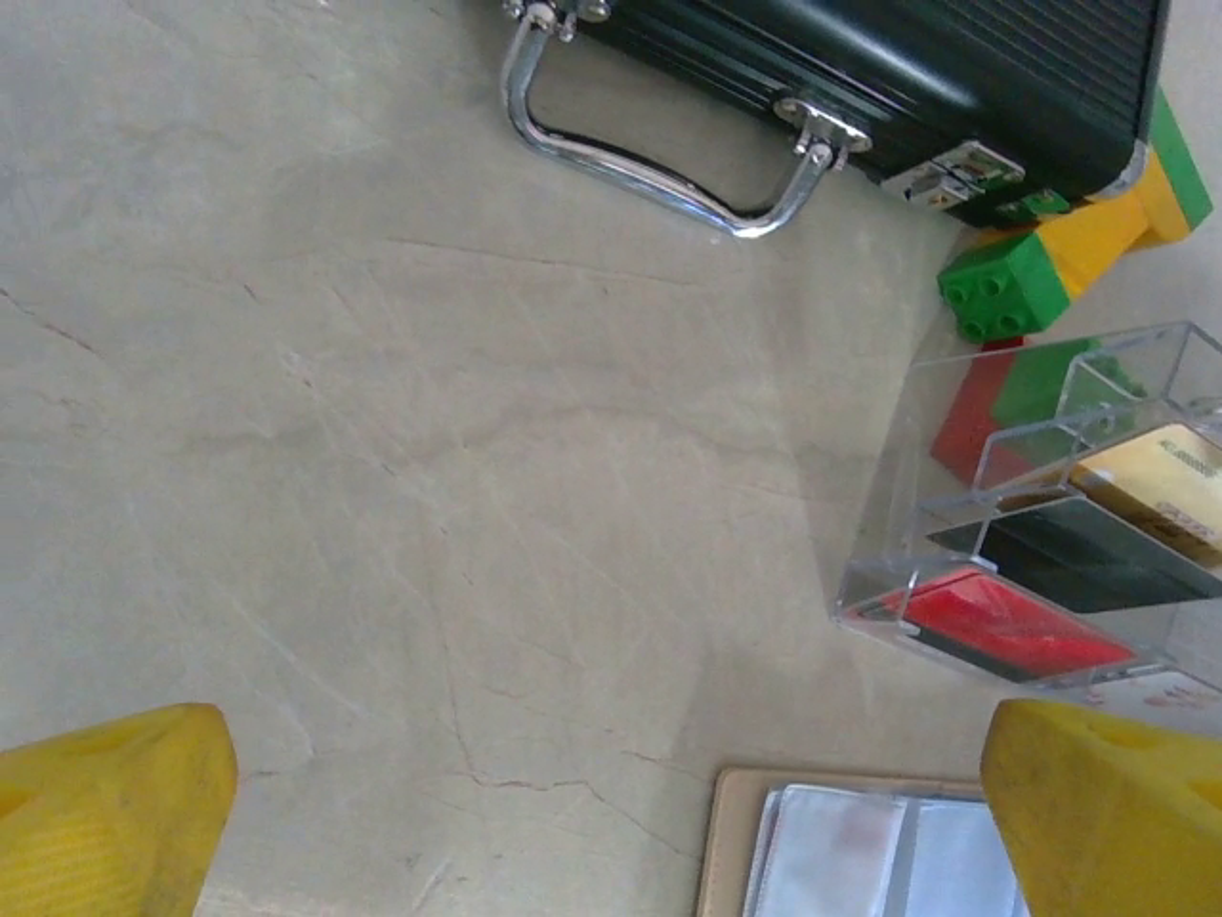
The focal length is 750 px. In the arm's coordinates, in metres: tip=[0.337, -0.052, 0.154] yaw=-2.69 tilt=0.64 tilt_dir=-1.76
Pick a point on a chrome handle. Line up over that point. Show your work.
Chrome handle: at (825, 138)
Spot straight below the gripper: (412, 603)
Error right in the image ≈ 0.119 m
Error up in the image ≈ 0.143 m
Image right, in the arm's axes = (cos(yaw), sin(yaw)) = (cos(-2.69), sin(-2.69)) = (-0.900, -0.436)
Image up, in the arm's axes = (-sin(yaw), cos(yaw)) = (0.436, -0.900)
Move = error right × image right + error up × image up = 0.119 × (-0.900, -0.436) + 0.143 × (0.436, -0.900) = (-0.045, -0.181) m
Goal = tip + move = (0.337, -0.052) + (-0.045, -0.181) = (0.292, -0.233) m
Length of the move = √((-0.045)² + (-0.181)²) = 0.187 m
Lined up to begin with (within 0.02 m)? 0.187 ≥ 0.02, so no
